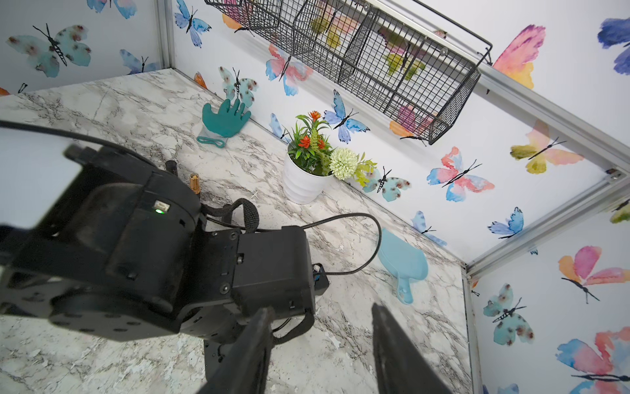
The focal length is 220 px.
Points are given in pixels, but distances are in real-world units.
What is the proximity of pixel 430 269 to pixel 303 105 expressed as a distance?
1.852 feet

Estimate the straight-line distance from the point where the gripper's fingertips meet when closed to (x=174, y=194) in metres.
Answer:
0.099

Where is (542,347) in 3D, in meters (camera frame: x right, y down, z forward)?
(0.456, 0.286, 0.444)

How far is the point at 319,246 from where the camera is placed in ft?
1.670

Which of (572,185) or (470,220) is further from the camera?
(470,220)

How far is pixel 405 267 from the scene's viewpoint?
545mm

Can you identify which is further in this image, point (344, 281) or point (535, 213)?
point (535, 213)

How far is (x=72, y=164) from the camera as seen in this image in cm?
9.3

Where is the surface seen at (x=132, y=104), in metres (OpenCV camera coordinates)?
(-0.476, -0.219, 0.567)

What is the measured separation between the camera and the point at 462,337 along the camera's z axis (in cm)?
50.1

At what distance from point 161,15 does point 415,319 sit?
41.28 inches

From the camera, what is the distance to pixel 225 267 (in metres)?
0.134

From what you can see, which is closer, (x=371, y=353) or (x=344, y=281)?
(x=371, y=353)

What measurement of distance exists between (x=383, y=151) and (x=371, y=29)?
0.909 ft

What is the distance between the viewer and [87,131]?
0.470 meters

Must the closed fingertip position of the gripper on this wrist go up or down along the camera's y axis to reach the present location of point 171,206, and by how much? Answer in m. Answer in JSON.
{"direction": "up", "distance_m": 0.045}

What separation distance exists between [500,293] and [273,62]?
2.776ft

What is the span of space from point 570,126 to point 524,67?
13.8 cm

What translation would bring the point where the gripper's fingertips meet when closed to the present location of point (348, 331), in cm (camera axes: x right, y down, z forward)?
(5.9, 18.7, 31.7)

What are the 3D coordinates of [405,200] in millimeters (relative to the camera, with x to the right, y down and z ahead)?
(275, 15, 681)

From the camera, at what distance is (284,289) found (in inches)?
5.57

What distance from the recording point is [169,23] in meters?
0.692

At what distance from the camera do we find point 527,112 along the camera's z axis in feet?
1.426

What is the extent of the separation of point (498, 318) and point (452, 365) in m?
0.199

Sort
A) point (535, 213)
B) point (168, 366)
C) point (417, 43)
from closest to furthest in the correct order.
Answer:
point (168, 366) < point (417, 43) < point (535, 213)

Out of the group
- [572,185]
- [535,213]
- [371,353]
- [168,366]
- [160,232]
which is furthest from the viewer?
[535,213]

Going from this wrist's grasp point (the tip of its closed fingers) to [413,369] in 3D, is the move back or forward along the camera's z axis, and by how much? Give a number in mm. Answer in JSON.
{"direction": "back", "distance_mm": 33}
